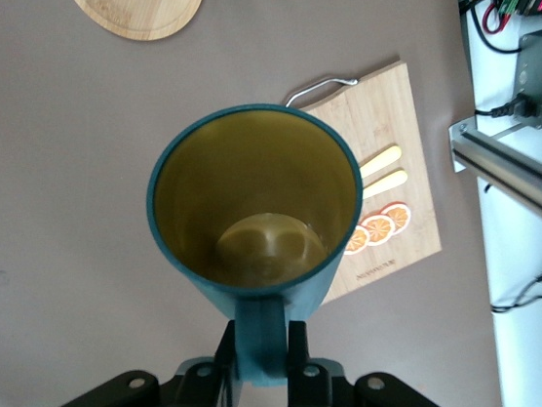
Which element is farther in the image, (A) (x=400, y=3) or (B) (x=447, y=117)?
(B) (x=447, y=117)

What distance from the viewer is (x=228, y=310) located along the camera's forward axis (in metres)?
0.157

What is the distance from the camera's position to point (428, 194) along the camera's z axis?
1.857 ft

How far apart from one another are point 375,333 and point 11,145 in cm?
65.9

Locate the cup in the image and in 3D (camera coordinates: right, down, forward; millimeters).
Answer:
[252,210], at (-10, 4, 225)

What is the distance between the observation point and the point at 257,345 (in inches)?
5.13

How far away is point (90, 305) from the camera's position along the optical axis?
56.9 cm

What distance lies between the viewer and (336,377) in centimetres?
12.0

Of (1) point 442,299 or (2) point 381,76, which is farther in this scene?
(1) point 442,299

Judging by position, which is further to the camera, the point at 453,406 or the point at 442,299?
the point at 453,406

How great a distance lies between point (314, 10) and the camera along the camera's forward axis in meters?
0.430

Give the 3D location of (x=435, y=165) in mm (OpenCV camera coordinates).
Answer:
(247, -57, 557)

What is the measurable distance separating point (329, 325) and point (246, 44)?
19.57 inches

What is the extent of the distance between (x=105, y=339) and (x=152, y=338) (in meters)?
0.071

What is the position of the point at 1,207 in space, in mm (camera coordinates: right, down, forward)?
(-329, 5, 475)

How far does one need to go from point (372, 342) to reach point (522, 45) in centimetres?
56.4

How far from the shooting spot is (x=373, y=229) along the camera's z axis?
571mm

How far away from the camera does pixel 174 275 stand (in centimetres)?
57.1
